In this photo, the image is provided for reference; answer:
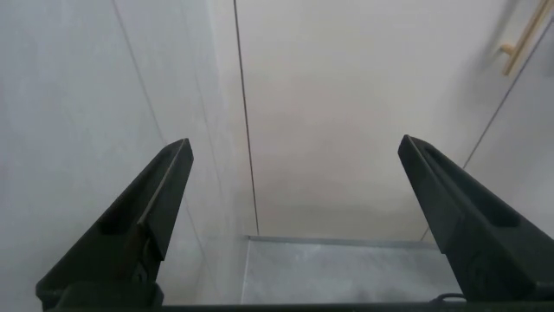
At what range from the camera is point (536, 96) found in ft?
1.366

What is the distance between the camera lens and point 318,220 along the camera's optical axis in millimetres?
646

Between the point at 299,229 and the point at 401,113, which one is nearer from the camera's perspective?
the point at 401,113

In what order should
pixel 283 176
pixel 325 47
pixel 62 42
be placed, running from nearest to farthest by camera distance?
pixel 62 42
pixel 325 47
pixel 283 176

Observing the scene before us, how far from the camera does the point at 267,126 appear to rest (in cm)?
46.3

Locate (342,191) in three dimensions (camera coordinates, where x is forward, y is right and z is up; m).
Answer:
(0.569, 0.134, -0.064)

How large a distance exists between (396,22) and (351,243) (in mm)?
624

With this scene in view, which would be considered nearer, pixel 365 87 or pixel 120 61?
pixel 120 61

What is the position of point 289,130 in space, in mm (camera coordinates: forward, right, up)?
(468, 23, 48)

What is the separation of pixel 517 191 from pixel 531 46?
334mm

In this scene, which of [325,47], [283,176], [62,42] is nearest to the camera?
[62,42]

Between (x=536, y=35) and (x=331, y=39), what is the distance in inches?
10.24

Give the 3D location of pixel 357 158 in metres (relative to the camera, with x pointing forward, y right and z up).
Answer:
(0.505, 0.147, 0.002)

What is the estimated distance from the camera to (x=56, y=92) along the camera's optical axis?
160mm

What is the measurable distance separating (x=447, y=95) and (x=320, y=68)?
0.197 meters

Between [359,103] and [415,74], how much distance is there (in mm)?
84

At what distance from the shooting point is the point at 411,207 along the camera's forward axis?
0.603 metres

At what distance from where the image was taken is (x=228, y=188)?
1.687 feet

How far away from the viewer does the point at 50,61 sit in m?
0.155

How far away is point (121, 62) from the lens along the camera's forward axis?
0.681ft

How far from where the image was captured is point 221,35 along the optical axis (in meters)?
0.366

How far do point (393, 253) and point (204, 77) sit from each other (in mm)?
720
